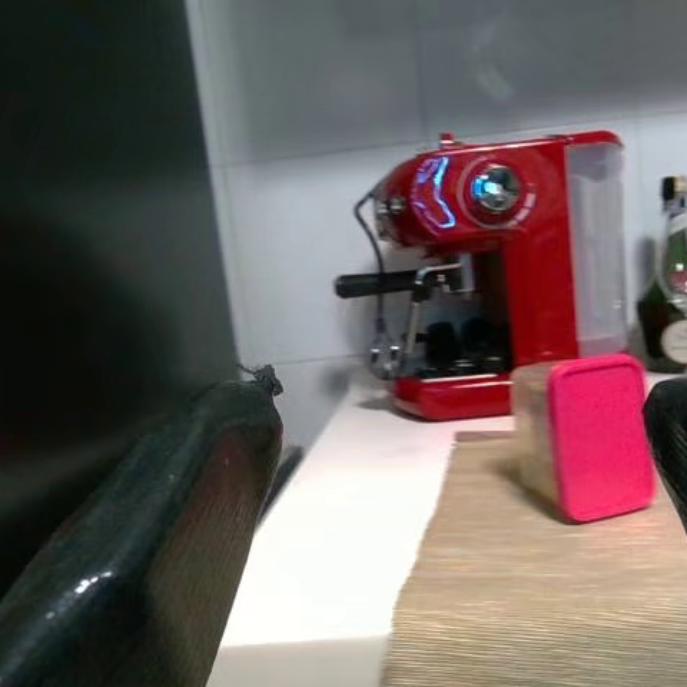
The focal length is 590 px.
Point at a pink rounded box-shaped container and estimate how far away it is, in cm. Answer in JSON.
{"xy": [588, 437], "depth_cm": 32.6}
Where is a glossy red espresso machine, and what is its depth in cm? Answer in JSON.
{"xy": [508, 266], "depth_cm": 57.4}
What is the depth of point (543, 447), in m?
0.339
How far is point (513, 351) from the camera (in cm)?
59.4
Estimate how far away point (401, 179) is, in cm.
57.8
